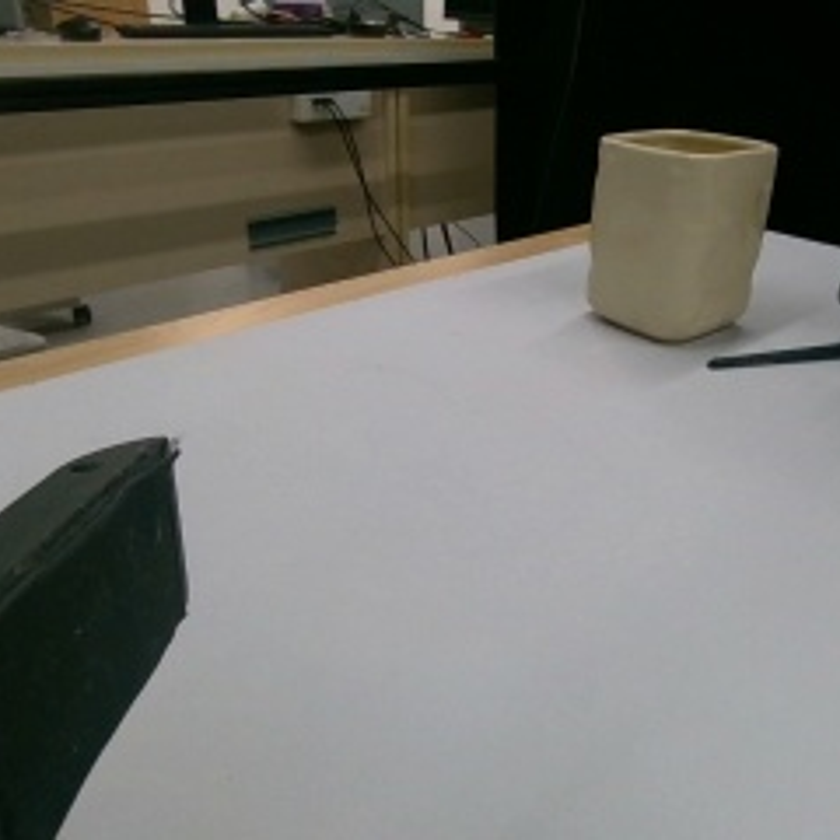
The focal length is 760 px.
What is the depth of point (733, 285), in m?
0.443
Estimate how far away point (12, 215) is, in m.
1.264
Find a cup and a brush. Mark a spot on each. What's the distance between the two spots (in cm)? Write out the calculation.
Cup: pixel (680, 229), depth ≈ 40.9 cm
Brush: pixel (806, 355), depth ≈ 42.8 cm
Gap across the image ≈ 10.2 cm
Depth gap = 42.8 − 40.9 = 1.9 cm
Distance = √(gap across the image² + depth gap²) = √(10.2² + 1.9²) = 10.4 cm
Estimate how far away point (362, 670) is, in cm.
22.4
